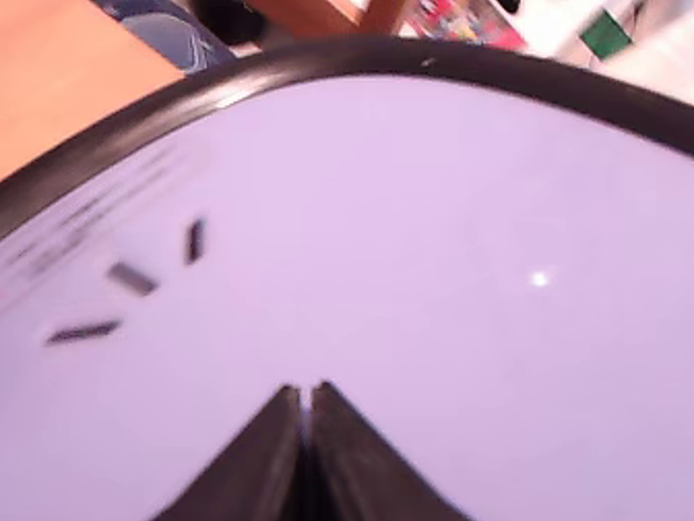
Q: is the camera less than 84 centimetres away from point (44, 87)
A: Yep
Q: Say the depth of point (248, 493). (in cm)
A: 10 centimetres
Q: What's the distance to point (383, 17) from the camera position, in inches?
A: 27 inches
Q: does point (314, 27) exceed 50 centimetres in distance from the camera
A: Yep
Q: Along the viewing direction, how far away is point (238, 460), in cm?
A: 11 centimetres
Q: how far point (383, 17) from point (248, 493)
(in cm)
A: 63 centimetres
